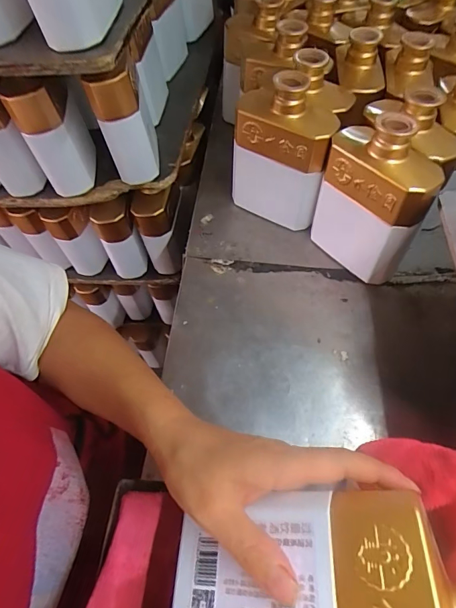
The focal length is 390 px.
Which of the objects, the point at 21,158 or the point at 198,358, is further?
the point at 21,158

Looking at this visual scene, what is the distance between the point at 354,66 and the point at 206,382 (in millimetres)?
399

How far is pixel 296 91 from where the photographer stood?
389 millimetres

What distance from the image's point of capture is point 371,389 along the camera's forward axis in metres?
0.376

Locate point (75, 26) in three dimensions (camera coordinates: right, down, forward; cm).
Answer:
(-14.0, -25.4, 35.6)

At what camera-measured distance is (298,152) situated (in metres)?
0.406

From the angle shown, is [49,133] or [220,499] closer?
[220,499]

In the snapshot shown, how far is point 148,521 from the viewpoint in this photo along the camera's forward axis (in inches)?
10.46

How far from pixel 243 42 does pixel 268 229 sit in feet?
0.903

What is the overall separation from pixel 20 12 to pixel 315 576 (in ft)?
1.604

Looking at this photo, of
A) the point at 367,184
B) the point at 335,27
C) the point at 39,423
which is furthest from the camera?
the point at 335,27

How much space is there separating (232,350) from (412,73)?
37.5 centimetres

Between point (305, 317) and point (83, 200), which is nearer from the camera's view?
point (305, 317)

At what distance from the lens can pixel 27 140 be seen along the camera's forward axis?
18.89 inches

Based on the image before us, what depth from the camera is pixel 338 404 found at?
0.364m

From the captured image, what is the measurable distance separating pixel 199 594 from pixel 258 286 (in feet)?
0.999

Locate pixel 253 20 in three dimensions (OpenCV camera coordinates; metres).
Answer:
(0.035, -0.386, 0.528)

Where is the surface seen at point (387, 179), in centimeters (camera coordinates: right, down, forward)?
(14.5, -11.3, 35.3)

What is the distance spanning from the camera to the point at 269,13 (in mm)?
509

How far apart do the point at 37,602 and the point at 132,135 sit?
467mm

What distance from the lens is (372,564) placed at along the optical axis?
0.597 feet

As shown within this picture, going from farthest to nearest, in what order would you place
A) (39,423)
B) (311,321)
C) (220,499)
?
(311,321) > (39,423) > (220,499)

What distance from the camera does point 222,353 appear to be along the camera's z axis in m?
0.398
